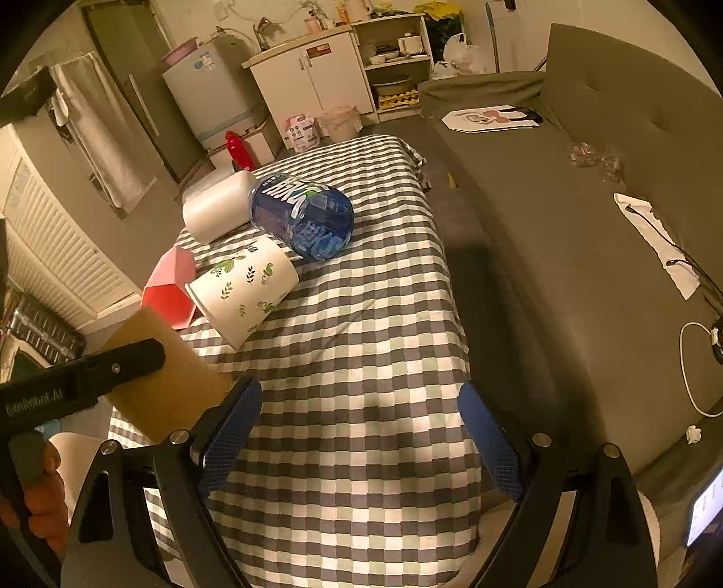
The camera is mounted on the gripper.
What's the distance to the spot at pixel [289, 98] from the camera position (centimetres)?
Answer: 146.2
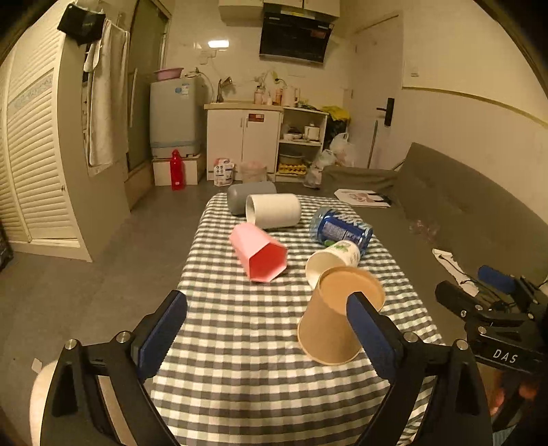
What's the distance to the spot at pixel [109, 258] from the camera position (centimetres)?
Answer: 98.0
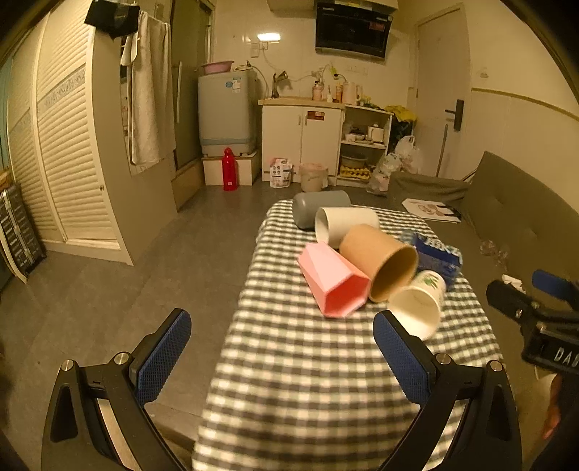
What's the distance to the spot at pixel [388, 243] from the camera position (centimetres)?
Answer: 25.0
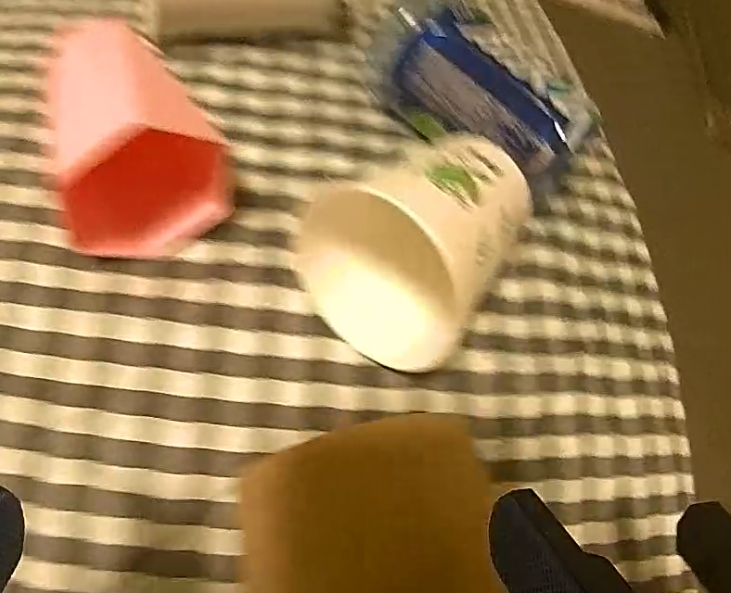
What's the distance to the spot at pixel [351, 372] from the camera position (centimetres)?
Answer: 21.3
